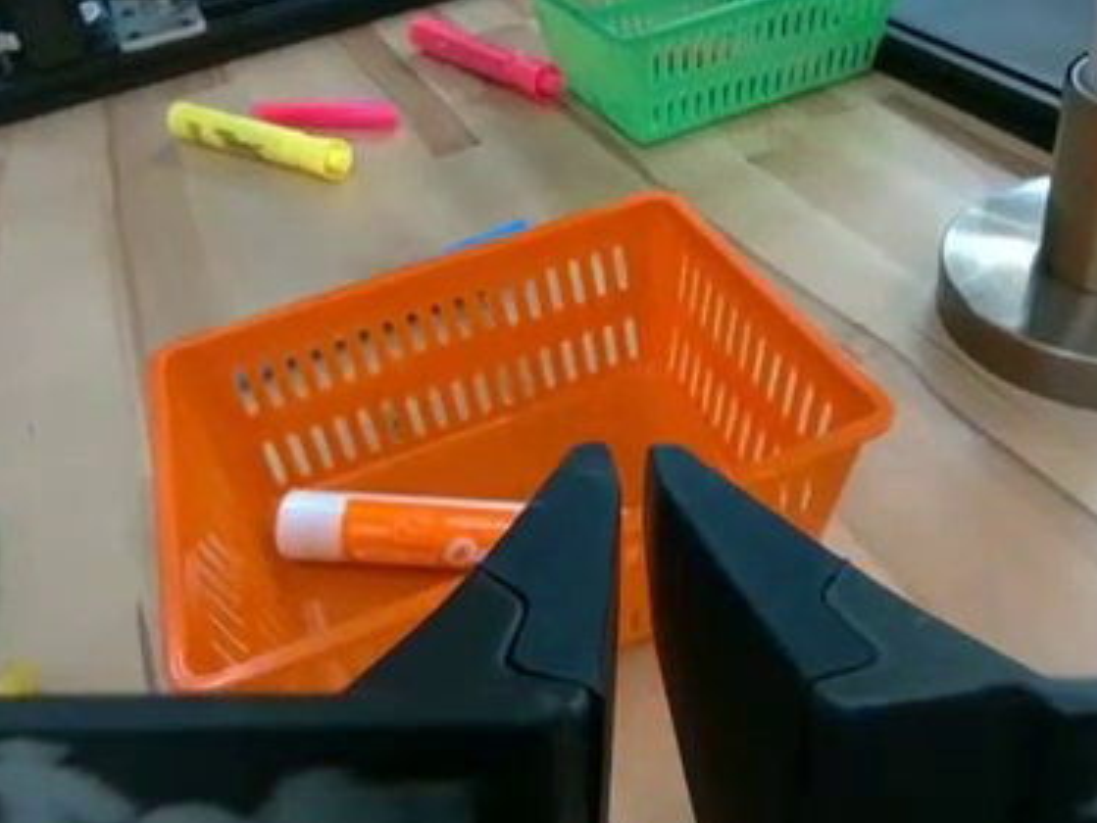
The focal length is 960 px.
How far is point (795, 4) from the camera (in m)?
0.403
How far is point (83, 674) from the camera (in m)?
0.245
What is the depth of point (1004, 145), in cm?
38.7
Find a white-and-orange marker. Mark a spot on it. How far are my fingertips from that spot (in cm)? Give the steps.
Where the fingertips would meet: at (647, 493), depth ≈ 10.9 cm
White-and-orange marker: at (389, 524), depth ≈ 24.6 cm
Forward = object depth − fingertip depth = 24.6 − 10.9 = 13.7 cm
Right of the fingertips ≈ -5.3 cm
Down from the fingertips ≈ 3.1 cm
Straight-line distance = √(forward² + right² + down²) = √(13.7² + (-5.3)² + 3.1²) = 15.0 cm
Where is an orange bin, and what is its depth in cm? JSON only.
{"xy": [504, 368], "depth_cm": 28.4}
